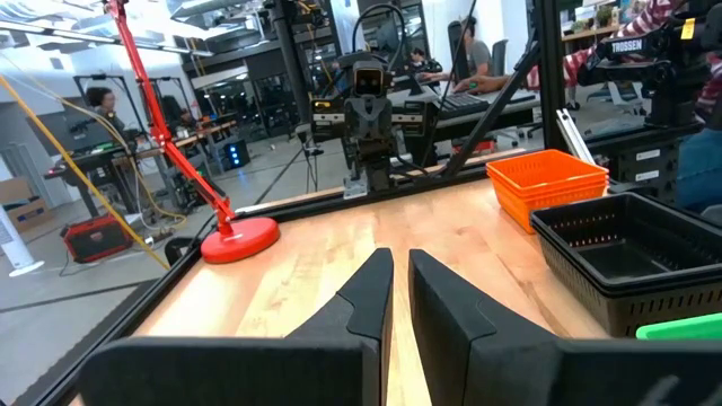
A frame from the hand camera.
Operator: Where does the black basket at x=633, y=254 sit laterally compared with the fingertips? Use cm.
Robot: Right by 28.2 cm
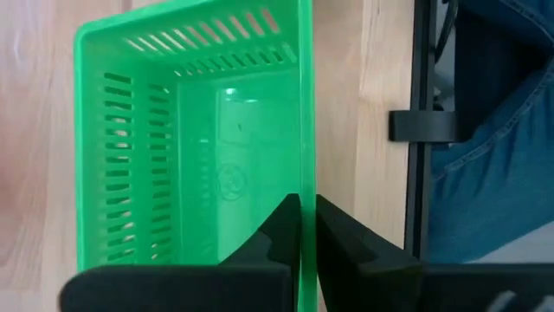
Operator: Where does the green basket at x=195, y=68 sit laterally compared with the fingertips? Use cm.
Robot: Left by 6.1 cm
